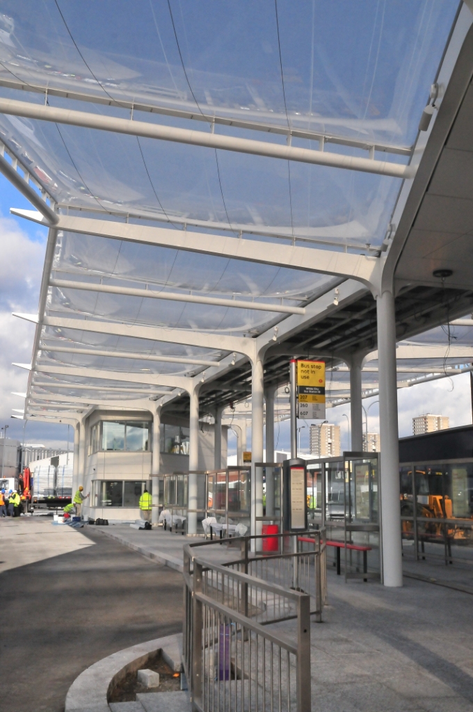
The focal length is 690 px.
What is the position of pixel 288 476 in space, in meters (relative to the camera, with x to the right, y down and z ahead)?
(1.06, 2.48, 14.14)

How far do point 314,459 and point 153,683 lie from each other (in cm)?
1171

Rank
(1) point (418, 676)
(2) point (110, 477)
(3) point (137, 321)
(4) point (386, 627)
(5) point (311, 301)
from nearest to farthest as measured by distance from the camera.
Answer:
(1) point (418, 676) → (4) point (386, 627) → (5) point (311, 301) → (3) point (137, 321) → (2) point (110, 477)

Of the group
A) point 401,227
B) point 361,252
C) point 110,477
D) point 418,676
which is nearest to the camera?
point 418,676

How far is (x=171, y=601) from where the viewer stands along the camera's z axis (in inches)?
466

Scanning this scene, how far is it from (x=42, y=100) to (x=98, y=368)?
21.5 meters

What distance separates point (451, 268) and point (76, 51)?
358 inches

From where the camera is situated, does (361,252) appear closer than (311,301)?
Yes

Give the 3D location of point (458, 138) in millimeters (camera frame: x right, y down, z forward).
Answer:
(3187, -3117, 9875)

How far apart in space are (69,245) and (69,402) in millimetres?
25383

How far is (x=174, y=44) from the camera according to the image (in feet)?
29.6

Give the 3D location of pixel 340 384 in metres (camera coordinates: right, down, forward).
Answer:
(5.51, 1.53, 36.50)

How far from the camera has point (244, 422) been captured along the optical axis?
56562 millimetres

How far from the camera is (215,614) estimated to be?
17.1ft

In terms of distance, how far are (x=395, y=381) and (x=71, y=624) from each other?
27.7ft

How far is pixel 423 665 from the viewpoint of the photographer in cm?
698

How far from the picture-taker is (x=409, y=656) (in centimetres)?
741

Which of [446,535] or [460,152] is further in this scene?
[446,535]

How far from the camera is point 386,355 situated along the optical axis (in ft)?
48.5

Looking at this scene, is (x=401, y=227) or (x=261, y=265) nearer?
(x=401, y=227)

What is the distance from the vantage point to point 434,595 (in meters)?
12.3

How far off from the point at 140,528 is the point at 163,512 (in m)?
1.38

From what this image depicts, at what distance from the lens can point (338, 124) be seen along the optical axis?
10.4 m
